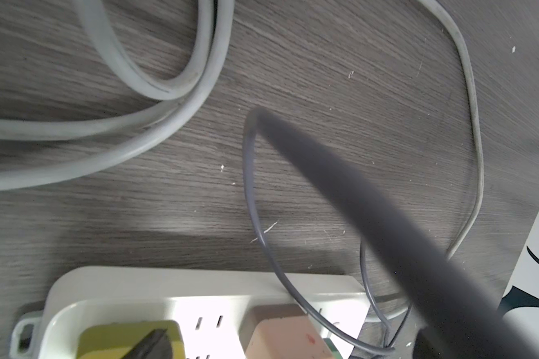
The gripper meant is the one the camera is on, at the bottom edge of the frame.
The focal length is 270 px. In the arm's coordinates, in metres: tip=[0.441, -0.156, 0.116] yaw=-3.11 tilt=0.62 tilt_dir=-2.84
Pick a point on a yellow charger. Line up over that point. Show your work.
Yellow charger: at (106, 342)
Where the gripper would land: (201, 238)
Gap right in the image ≈ -0.053 m
Gap up in the image ≈ -0.013 m
Image right, in the arm's axes = (cos(yaw), sin(yaw)) = (cos(-3.11), sin(-3.11)) = (-1.000, -0.032)
Image up, in the arm's axes = (-sin(yaw), cos(yaw)) = (0.032, -1.000)
Move = gap right × image right + gap up × image up = -0.053 × (-1.000, -0.032) + (-0.013) × (0.032, -1.000) = (0.053, 0.015) m
Goal = tip + move = (0.441, -0.156) + (0.053, 0.015) = (0.494, -0.141) m
Distance to move = √(0.053² + 0.015²) = 0.055 m
Lined up already (within 0.02 m)? 0.055 ≥ 0.02, so no
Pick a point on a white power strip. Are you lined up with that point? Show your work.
White power strip: at (207, 300)
Where the gripper would land: (201, 238)
Gap right in the image ≈ -0.008 m, after correcting for the viewing angle (in raw pixels, the point is right of the landing spot)
Gap up in the image ≈ -0.021 m
Image right, in the arm's axes = (cos(yaw), sin(yaw)) = (cos(-3.11), sin(-3.11)) = (-1.000, -0.032)
Image up, in the arm's axes = (-sin(yaw), cos(yaw)) = (0.032, -1.000)
Move = gap right × image right + gap up × image up = -0.008 × (-1.000, -0.032) + (-0.021) × (0.032, -1.000) = (0.007, 0.021) m
Goal = tip + move = (0.441, -0.156) + (0.007, 0.021) = (0.448, -0.135) m
Distance to move = √(0.007² + 0.021²) = 0.022 m
Lined up (within 0.02 m)? 0.022 ≥ 0.02, so no
